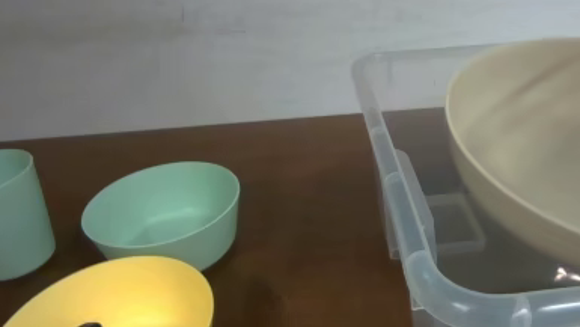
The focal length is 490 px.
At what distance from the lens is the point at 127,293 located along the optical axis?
329 mm

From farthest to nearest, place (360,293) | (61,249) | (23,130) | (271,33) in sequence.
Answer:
(23,130)
(271,33)
(61,249)
(360,293)

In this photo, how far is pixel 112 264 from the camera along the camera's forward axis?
32.3cm

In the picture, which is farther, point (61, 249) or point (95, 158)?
point (95, 158)

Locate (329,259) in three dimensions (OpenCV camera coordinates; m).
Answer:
(0.031, 0.075, 0.377)

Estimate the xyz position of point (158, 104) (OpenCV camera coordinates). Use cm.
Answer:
(-16.0, -7.2, 63.3)

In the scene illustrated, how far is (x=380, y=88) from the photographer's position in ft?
1.240

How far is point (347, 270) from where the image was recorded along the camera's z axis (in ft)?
1.193

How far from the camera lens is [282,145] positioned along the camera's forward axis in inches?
22.17

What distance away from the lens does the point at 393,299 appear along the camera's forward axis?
13.00 inches

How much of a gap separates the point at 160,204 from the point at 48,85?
292 mm

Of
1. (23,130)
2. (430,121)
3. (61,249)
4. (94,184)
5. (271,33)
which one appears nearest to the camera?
(430,121)

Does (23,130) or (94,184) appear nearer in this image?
(94,184)

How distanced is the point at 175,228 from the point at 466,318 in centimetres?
31.7

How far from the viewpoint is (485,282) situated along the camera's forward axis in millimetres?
327

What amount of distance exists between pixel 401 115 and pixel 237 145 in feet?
0.789

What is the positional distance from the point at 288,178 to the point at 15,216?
0.751 feet

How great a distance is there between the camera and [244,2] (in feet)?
1.868

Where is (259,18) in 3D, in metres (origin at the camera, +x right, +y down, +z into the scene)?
(-0.033, -0.166, 0.576)

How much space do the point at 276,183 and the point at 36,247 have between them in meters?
0.208

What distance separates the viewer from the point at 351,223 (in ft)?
1.356

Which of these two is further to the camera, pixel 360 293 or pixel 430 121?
pixel 430 121

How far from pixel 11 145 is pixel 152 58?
0.215 m
